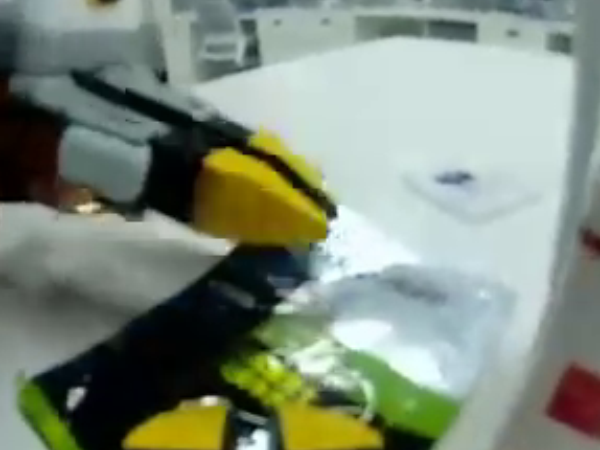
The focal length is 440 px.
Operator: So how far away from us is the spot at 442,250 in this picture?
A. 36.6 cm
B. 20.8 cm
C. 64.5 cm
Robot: B
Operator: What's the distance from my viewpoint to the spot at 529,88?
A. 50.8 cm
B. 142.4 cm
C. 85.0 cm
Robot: A
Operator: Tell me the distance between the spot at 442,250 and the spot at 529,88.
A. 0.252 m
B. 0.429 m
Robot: B
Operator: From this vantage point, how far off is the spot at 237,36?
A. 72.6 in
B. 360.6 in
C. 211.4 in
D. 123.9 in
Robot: D
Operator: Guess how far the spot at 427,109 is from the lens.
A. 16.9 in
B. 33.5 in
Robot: A
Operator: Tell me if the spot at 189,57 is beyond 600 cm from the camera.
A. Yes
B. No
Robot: B
